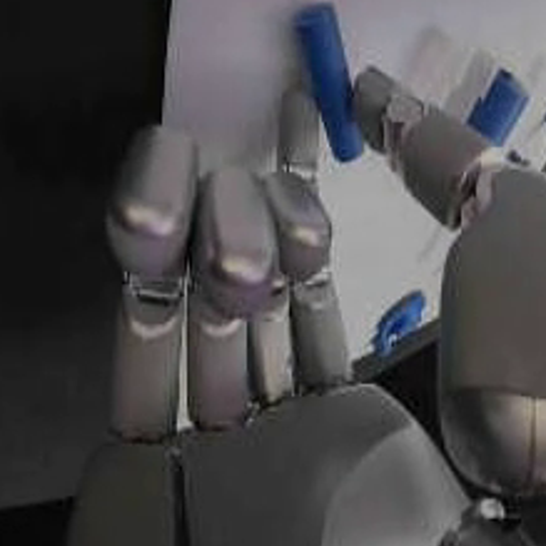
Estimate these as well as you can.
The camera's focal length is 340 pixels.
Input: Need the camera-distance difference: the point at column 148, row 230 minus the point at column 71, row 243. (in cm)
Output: -7
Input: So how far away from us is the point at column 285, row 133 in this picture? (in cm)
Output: 12
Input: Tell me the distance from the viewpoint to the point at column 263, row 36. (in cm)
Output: 11
